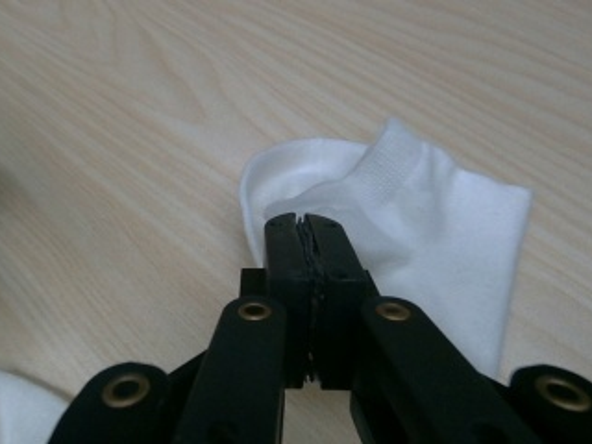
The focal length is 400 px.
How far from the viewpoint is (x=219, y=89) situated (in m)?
0.18

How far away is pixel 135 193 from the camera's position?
156mm

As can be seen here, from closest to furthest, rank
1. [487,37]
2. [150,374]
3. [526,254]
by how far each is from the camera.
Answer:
[150,374]
[526,254]
[487,37]

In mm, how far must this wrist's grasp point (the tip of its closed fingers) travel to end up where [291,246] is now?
25

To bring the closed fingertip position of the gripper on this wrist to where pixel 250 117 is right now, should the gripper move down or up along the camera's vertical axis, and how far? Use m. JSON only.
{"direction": "up", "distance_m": 0.052}

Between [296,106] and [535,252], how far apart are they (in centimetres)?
11.0

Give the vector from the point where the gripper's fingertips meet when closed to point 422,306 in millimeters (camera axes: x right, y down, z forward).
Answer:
(38, 19, 10)

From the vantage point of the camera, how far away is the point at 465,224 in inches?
5.45

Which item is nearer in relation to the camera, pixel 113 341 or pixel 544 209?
pixel 113 341

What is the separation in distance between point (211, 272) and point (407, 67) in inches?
5.14

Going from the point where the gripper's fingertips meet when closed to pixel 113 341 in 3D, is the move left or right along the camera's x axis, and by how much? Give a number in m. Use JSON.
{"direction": "left", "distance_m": 0.062}

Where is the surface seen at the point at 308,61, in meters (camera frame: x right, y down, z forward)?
(0.005, -0.075, 0.189)

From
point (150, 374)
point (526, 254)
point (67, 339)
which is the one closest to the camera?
point (150, 374)

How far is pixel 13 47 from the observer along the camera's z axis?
186 millimetres

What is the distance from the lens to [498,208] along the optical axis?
0.483 feet

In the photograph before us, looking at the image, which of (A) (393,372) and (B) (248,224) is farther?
(B) (248,224)

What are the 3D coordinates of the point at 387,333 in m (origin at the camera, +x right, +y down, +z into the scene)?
(0.014, 0.018, 0.065)

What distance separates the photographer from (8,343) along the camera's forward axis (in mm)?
130

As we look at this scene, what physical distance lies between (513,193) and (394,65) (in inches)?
3.10

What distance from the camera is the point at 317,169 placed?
154mm

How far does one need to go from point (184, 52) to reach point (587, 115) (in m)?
0.18

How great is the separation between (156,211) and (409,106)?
118 millimetres

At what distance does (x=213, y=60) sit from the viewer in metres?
0.19

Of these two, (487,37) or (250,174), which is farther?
(487,37)

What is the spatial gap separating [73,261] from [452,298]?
0.13m

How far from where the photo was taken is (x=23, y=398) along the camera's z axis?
0.386 feet

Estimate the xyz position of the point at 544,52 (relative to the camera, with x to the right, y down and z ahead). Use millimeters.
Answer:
(117, -80, 199)
